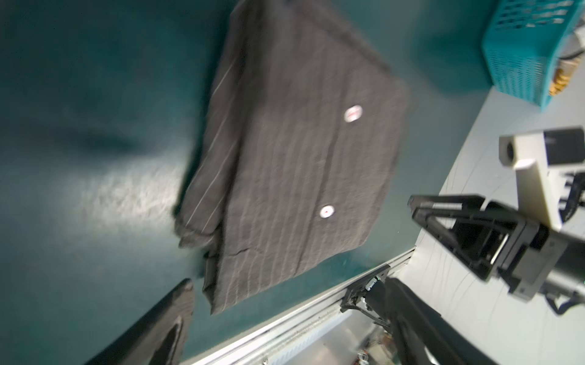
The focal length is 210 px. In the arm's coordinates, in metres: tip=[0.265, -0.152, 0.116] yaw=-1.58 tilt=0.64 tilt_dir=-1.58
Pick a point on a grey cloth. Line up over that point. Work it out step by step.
Grey cloth: pixel (287, 160)
Where the gripper would land: (224, 212)
Offset right in the picture ≈ 0.052 m
Offset up in the picture ≈ 0.027 m
Picture right, in the arm's axes = (cos(yaw), sin(yaw)) = (cos(-1.58), sin(-1.58)) = (-0.009, -1.000)
Picture up, in the arm's axes = (-sin(yaw), cos(yaw)) = (1.000, -0.009)
Move = offset right × picture right + offset up × picture up = 0.052 × (-0.009, -1.000) + 0.027 × (1.000, -0.009) = (0.027, -0.052) m
Target = tip + move = (0.265, -0.152) + (0.027, -0.052) = (0.292, -0.204) m
Distance to move = √(0.027² + (-0.052)²) = 0.059 m
Lined up before the move (within 0.02 m)? 0.059 ≥ 0.02, so no
